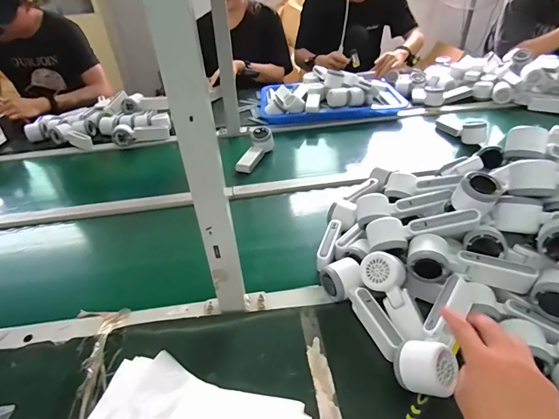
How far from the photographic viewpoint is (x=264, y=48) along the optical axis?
1453mm

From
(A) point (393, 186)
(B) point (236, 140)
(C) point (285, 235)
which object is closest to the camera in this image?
(A) point (393, 186)

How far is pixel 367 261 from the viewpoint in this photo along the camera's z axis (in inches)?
21.81

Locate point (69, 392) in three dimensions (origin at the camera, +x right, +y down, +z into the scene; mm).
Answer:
(-291, 253, 497)

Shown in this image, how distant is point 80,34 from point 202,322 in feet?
4.53

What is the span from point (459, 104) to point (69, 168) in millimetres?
1430

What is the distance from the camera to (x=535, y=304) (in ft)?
1.65

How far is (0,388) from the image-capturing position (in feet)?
1.64

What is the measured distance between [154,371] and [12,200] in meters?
1.38

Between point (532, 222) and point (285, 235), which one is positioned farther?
point (285, 235)

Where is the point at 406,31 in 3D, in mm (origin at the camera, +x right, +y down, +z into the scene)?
(571, -802, 1601)

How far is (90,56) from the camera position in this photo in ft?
4.74

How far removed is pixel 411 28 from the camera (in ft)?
5.26

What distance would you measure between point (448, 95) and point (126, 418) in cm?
124.8

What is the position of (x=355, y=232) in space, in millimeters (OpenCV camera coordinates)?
(141, 41, 668)

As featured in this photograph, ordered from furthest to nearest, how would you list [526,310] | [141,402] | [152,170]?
[152,170] > [526,310] > [141,402]

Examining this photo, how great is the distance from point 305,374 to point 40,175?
4.512 feet

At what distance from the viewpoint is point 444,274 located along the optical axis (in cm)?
52.9

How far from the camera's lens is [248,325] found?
0.55 meters

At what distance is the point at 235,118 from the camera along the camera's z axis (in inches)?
44.57

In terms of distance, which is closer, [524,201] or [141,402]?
[141,402]

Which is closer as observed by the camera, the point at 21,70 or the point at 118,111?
the point at 118,111

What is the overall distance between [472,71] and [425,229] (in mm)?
983
